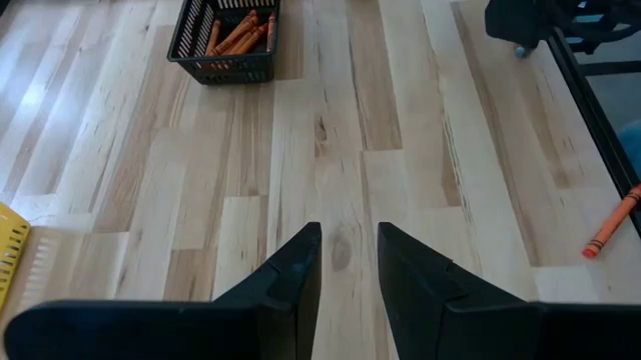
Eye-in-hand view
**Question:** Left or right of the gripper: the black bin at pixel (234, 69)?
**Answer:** left

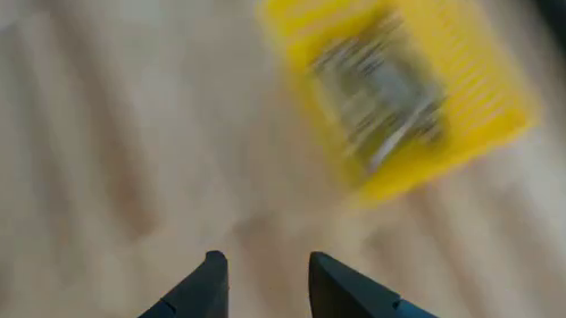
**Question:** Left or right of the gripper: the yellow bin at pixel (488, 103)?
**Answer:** right

